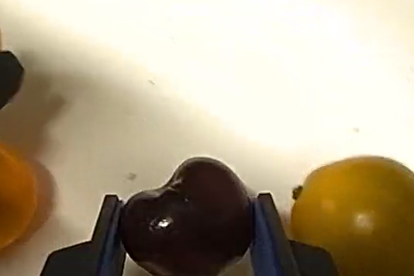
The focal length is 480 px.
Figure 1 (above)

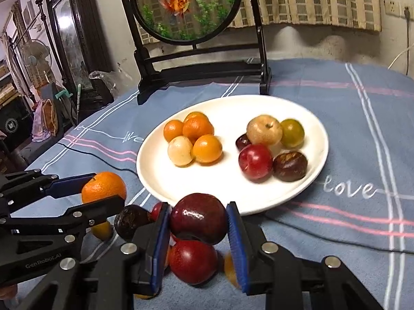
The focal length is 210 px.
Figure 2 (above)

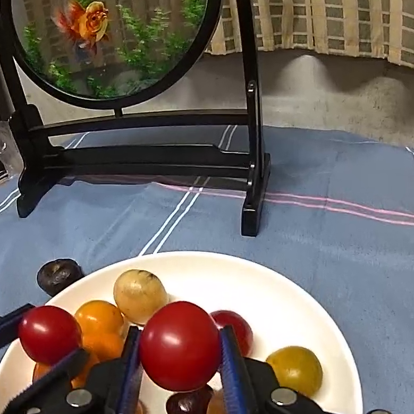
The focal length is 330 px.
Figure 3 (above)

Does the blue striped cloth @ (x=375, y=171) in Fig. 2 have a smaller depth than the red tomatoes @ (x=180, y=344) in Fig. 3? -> No.
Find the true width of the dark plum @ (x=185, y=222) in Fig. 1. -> 3.2 cm.
